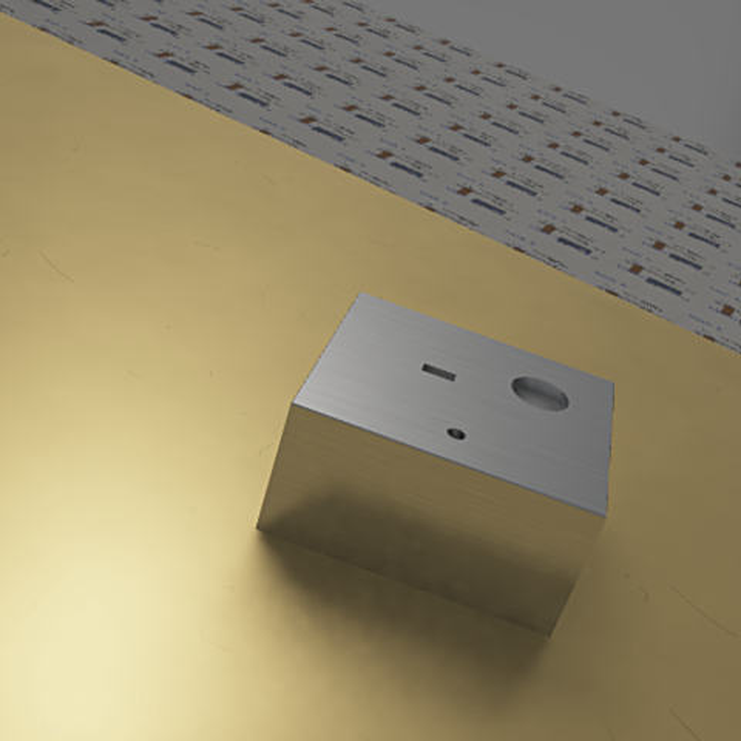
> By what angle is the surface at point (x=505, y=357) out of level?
0°
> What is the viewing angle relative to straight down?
61°
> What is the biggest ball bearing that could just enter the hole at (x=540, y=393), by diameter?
0.022 metres
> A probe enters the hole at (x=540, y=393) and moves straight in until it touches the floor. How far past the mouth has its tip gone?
0.005 metres
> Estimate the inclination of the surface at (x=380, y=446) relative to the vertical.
0°
